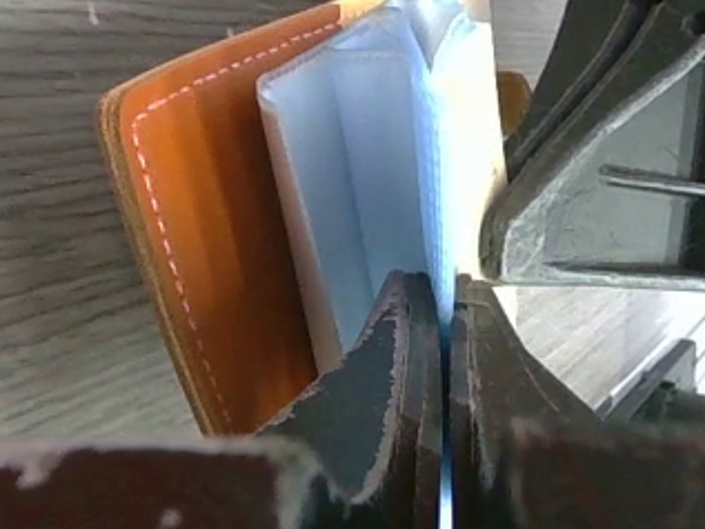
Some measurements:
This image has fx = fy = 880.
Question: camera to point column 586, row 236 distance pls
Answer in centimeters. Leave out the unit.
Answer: 18

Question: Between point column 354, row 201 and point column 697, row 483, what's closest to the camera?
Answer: point column 697, row 483

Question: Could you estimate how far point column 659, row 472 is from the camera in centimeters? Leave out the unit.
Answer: 3

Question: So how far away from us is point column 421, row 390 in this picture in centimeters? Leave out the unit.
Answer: 9

